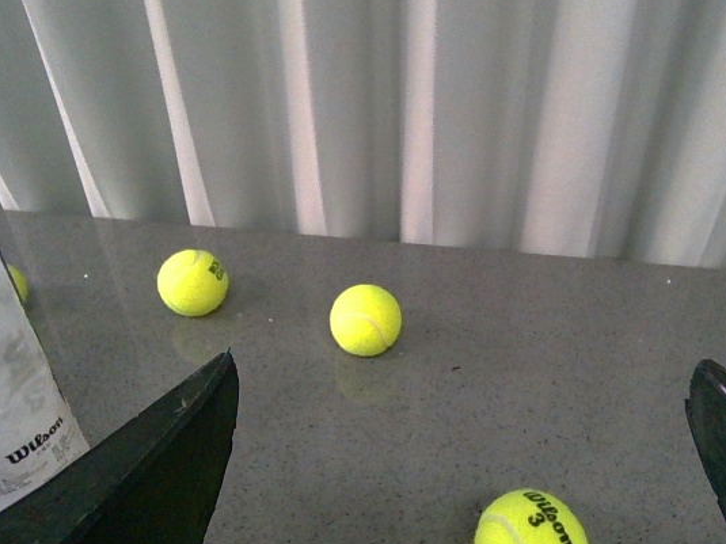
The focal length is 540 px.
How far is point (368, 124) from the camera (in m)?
0.663
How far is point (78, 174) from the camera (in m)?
0.735
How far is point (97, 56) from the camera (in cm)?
63.5
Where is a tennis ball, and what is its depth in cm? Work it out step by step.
Location: (528, 529)
Endpoints: (476, 529), (582, 529)
Apparent span = 582 − 476 = 106 px
Physical span ≈ 6.2 cm
Distance from the camera = focal length × physical span ÷ apparent span = 540 × 6.2 ÷ 106 = 31.6 cm
